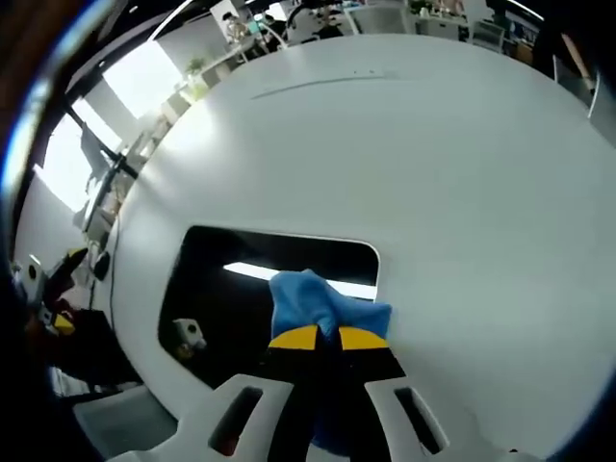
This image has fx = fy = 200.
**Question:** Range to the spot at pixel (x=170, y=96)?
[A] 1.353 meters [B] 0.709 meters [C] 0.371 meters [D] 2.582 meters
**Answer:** [D] 2.582 meters

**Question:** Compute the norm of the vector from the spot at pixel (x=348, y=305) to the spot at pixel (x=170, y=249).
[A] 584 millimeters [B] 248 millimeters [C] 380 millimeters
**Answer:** [B] 248 millimeters

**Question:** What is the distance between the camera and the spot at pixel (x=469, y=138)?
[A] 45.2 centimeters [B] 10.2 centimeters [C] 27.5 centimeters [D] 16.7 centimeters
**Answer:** [D] 16.7 centimeters

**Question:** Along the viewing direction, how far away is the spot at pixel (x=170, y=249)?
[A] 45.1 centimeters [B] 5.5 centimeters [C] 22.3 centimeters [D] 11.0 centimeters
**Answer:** [C] 22.3 centimeters

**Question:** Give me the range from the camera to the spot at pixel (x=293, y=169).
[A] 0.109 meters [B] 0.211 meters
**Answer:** [B] 0.211 meters

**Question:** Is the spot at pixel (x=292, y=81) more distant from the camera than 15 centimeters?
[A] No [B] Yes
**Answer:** [B] Yes

